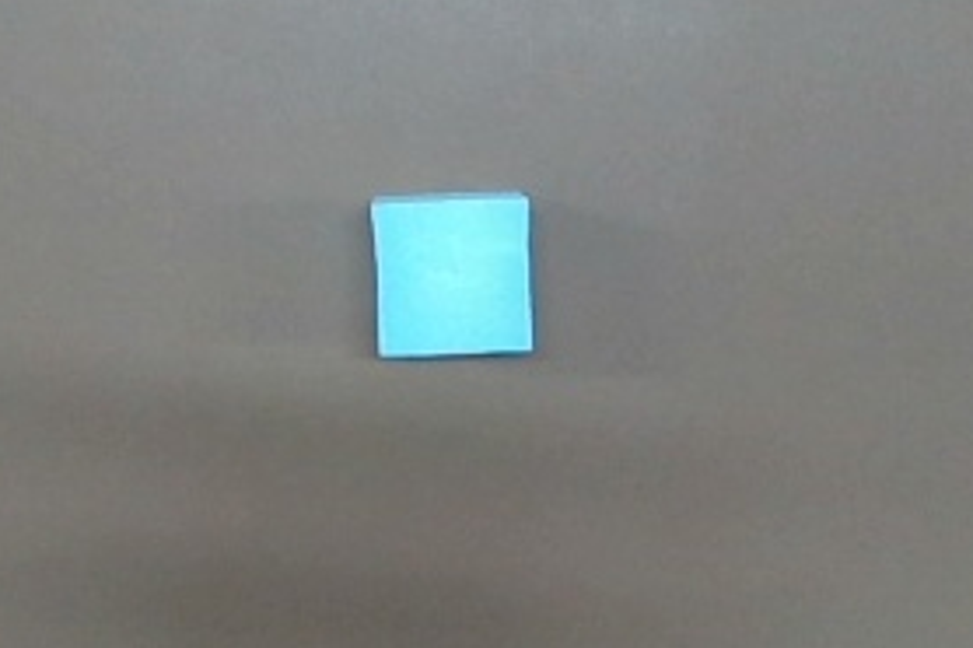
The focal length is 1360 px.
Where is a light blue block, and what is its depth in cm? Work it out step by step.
Location: (449, 246)
Edge pixels: (450, 193), (456, 354)
Size in pixels = √((456 − 450)² + (354 − 193)²) = 161 px
True size ≈ 6.3 cm
Depth = focal length × true size / size in pixels = 1360 × 6.3 / 161 = 53.2 cm
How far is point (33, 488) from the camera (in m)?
0.60
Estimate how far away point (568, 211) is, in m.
0.58
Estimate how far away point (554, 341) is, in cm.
58.9
